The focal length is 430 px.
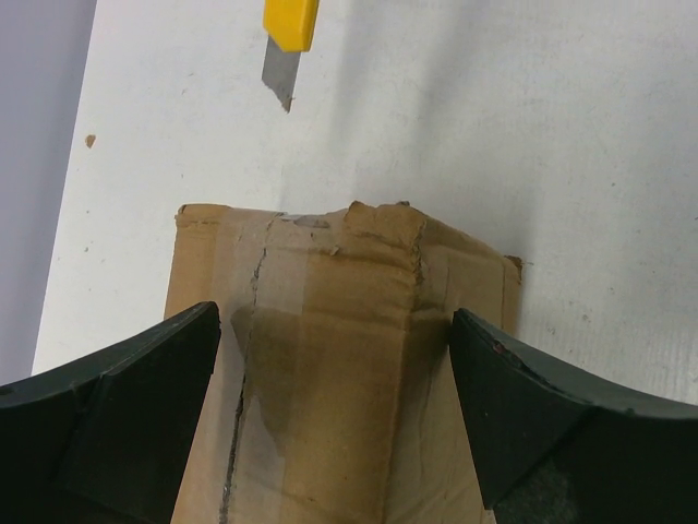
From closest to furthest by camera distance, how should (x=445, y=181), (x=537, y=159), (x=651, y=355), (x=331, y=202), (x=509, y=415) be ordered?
(x=509, y=415) → (x=651, y=355) → (x=537, y=159) → (x=445, y=181) → (x=331, y=202)

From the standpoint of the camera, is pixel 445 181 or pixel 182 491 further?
pixel 445 181

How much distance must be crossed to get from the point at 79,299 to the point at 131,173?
5.42 inches

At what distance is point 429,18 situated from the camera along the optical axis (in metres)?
0.283

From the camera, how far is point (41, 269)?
46.3cm

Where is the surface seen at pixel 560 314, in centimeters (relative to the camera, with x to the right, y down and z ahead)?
(11.4, 2.6, 22.8)

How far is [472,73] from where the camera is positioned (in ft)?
0.868

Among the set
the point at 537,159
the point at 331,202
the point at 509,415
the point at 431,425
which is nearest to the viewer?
the point at 509,415

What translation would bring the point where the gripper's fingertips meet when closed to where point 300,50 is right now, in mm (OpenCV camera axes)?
(-12, -98, 10)

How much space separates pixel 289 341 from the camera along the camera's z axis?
13.8cm

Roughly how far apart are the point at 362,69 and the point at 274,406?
0.818 ft

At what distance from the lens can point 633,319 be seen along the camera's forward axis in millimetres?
213

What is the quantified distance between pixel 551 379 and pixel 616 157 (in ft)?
0.626

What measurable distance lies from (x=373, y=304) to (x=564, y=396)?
61 millimetres

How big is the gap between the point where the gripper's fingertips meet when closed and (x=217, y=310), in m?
0.041

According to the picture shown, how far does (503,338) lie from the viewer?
10.9 cm

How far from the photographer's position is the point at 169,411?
0.365 ft

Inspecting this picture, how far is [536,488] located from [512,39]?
0.848 feet

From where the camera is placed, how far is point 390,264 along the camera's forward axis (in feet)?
0.406

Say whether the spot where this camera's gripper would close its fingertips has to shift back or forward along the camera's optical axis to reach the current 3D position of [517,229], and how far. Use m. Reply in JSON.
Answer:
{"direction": "forward", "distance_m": 0.093}

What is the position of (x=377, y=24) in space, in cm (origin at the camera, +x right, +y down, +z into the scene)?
(2.2, -17.1, 30.0)

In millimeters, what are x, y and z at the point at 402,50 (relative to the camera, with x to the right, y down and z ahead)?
(38, -146, 289)

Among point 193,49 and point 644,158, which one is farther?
point 193,49

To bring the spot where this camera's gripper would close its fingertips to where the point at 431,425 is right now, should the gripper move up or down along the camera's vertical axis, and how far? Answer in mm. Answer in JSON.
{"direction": "down", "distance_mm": 33}

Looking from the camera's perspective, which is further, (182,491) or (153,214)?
(153,214)

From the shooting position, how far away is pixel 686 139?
211 millimetres

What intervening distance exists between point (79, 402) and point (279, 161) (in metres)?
0.273
